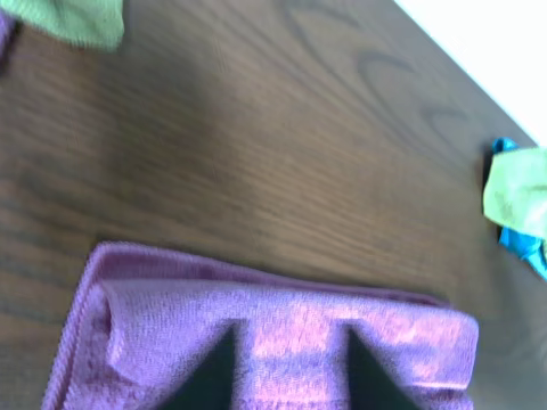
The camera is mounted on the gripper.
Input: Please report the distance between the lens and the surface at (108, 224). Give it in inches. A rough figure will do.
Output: The camera sees the surface at (108, 224) at a depth of 7 in.
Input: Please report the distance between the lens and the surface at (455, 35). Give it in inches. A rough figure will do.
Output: The camera sees the surface at (455, 35) at a depth of 17 in.
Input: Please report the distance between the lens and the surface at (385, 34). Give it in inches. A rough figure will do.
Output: The camera sees the surface at (385, 34) at a depth of 14 in.
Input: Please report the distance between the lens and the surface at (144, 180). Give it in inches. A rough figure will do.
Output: The camera sees the surface at (144, 180) at a depth of 7 in.
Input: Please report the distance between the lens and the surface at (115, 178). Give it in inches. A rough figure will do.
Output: The camera sees the surface at (115, 178) at a depth of 7 in.
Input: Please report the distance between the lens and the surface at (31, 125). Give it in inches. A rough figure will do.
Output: The camera sees the surface at (31, 125) at a depth of 6 in.
